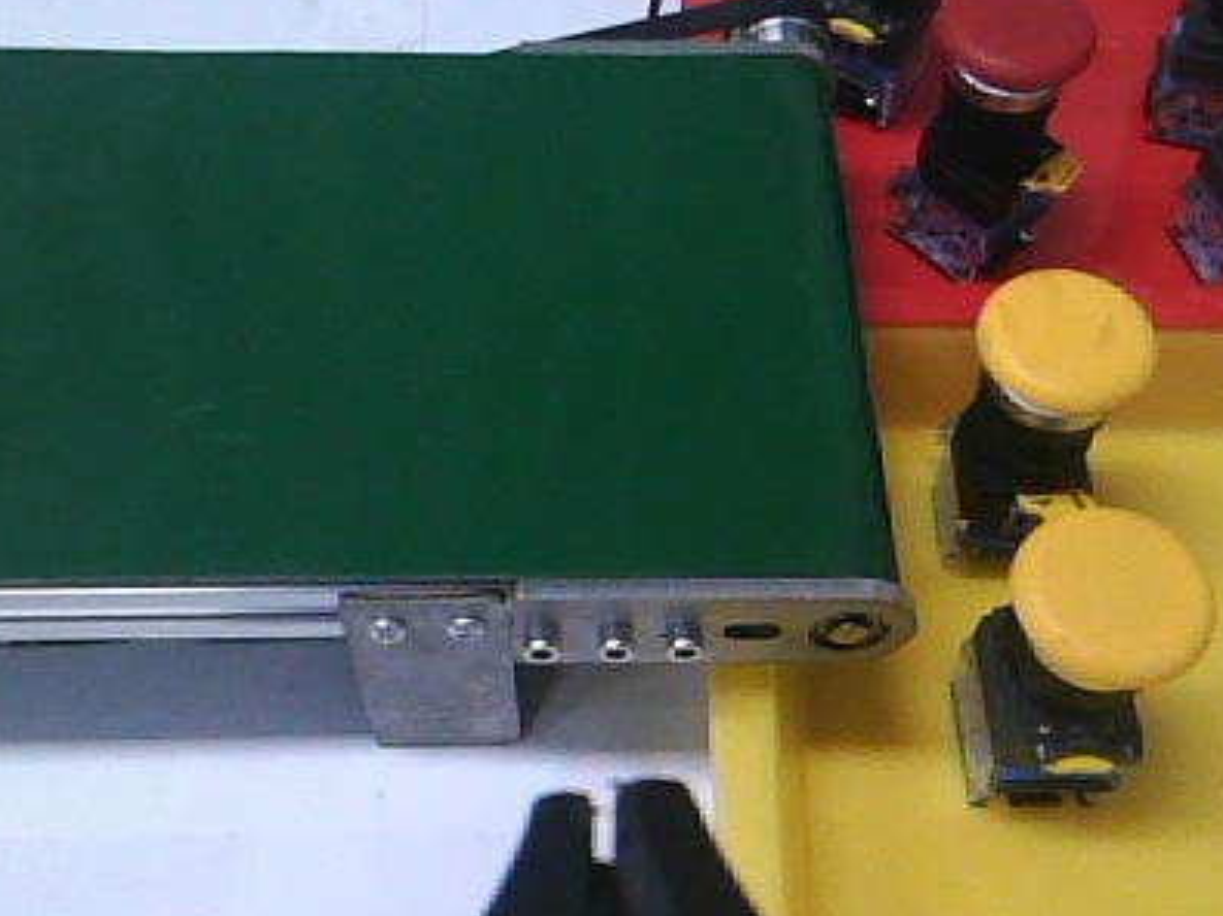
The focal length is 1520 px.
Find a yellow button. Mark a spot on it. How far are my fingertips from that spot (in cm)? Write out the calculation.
Where the fingertips would meet: pixel (645, 908), depth ≈ 11.7 cm
Yellow button: pixel (1116, 601), depth ≈ 28.7 cm
Ahead = object depth - fingertip depth = 28.7 - 11.7 = 17.0 cm
Right of the fingertips ≈ 9.3 cm
Down from the fingertips ≈ -1.1 cm
Distance = √(ahead² + right² + down²) = √(17.0² + 9.3² + (-1.1)²) = 19.4 cm
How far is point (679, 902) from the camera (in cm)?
9.4
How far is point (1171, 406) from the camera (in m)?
0.40
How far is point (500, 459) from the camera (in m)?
0.31
